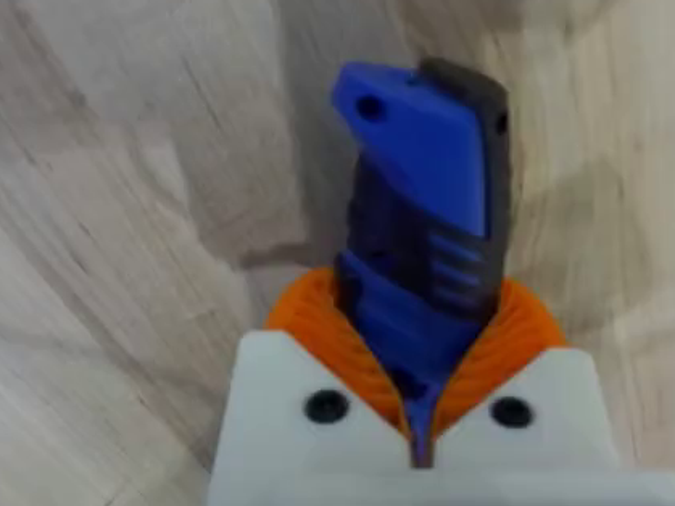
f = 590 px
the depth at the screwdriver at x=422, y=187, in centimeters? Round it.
16 cm
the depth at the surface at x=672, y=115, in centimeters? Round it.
19 cm
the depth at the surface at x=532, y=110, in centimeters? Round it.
19 cm
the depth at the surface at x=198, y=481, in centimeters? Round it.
26 cm
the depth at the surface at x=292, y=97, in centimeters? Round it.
18 cm
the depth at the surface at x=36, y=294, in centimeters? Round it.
21 cm
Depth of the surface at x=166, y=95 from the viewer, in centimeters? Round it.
18 cm
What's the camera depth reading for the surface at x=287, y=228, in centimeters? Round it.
20 cm
